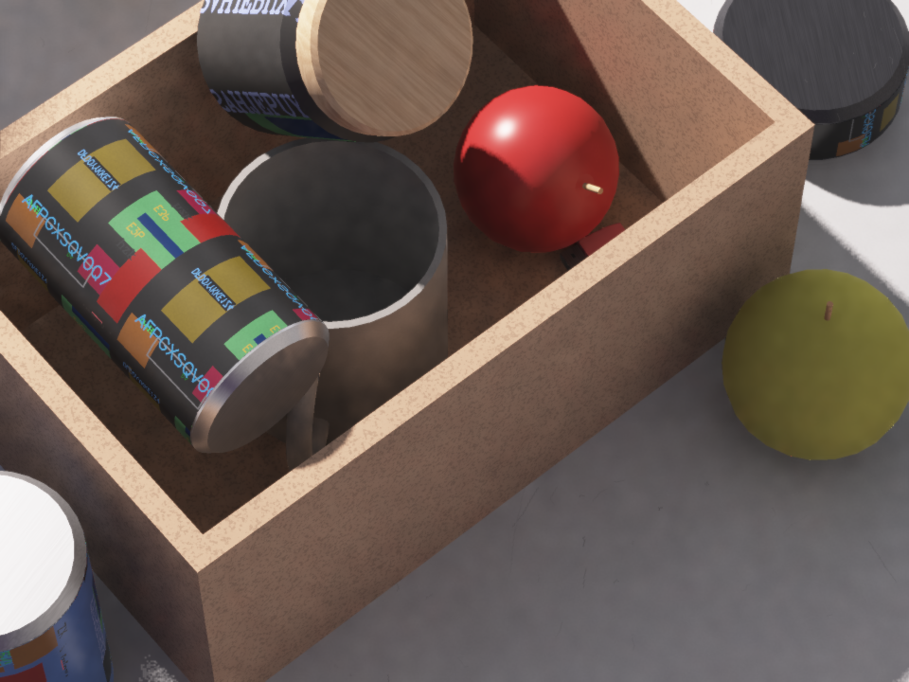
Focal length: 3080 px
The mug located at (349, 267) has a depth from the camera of one hundred twenty-nine centimetres.
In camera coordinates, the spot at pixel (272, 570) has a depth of one hundred thirteen centimetres.
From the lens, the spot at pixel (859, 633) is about one hundred twenty-one centimetres away.
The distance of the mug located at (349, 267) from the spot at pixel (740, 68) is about nineteen centimetres.
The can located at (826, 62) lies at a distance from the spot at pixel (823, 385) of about eighteen centimetres.
